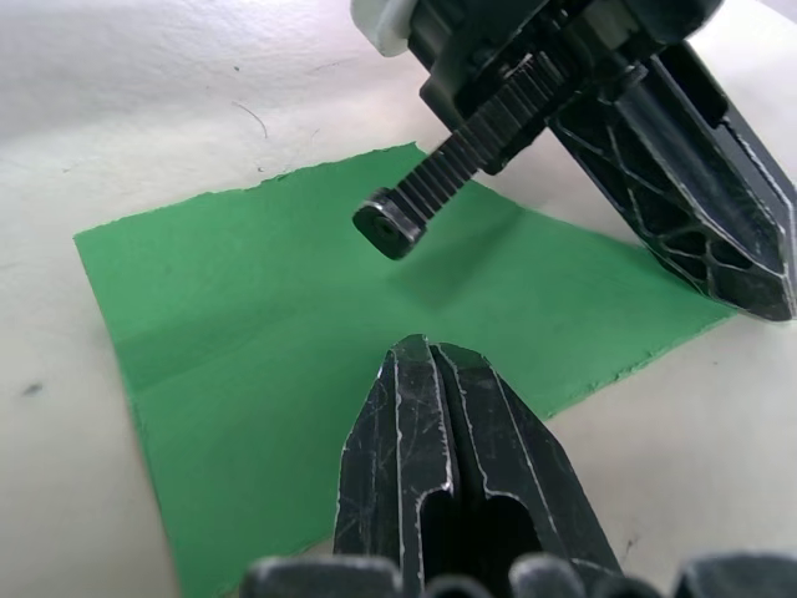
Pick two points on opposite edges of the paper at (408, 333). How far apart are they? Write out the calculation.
True span: about 12.9 cm
Opposite edges: (135, 417), (652, 259)
Apparent span = sqrt((652 - 135)^2 + (417 - 259)^2) = 541 px
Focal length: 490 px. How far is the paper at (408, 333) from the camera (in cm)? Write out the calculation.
Depth = focal length * true span / apparent span = 490 * 12.9 / 541 = 11.7 cm
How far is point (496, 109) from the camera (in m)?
0.097
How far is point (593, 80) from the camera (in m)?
0.102
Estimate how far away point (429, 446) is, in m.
0.064
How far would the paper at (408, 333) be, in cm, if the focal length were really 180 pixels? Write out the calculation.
Depth = focal length * true span / apparent span = 180 * 12.9 / 541 = 4.3 cm
